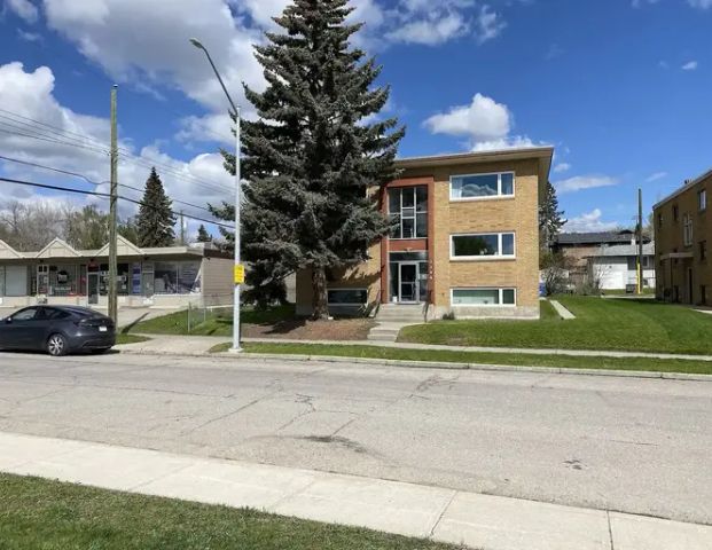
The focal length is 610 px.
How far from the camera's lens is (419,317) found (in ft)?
81.3

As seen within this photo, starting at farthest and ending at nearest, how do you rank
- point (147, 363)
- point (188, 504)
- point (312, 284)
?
point (312, 284), point (147, 363), point (188, 504)

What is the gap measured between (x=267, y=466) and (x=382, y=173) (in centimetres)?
1869

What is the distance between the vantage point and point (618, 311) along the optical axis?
89.4ft

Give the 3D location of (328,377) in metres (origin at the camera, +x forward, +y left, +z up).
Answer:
(13.12, 0.60, -2.22)

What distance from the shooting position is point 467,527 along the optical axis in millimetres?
4531

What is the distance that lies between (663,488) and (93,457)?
18.6ft

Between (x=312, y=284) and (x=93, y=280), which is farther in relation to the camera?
(x=93, y=280)

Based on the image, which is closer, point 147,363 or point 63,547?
point 63,547

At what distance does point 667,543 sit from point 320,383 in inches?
331

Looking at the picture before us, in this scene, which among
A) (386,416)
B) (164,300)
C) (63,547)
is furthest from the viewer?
(164,300)

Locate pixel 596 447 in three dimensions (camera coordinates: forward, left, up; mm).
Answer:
(7133, -2834, -2031)

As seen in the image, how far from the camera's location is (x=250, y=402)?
9922 mm

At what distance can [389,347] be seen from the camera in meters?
18.1

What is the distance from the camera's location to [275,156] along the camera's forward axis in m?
21.9

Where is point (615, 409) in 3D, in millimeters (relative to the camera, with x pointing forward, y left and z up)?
(9547, -4083, -2123)

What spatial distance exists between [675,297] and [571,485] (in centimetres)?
3715

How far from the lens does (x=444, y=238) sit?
25500mm

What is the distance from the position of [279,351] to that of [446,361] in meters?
5.29

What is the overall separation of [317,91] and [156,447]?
18.4 m

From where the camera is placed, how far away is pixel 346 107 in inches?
810

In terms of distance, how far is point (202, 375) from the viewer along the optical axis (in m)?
13.4
